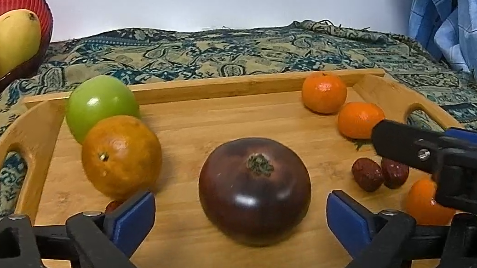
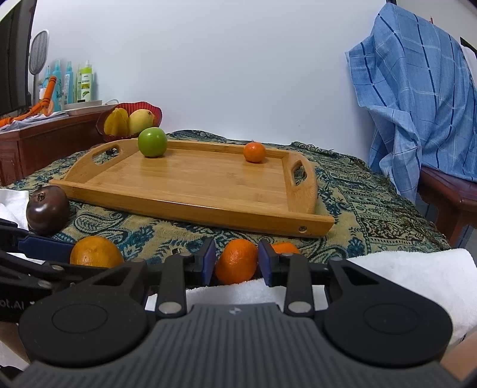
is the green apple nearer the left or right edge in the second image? left
